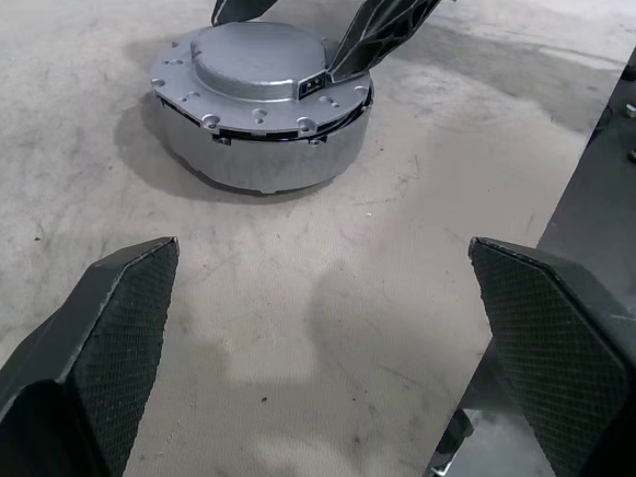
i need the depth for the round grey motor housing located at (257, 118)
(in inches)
6.4 inches
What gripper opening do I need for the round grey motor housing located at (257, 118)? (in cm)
8.3 centimeters
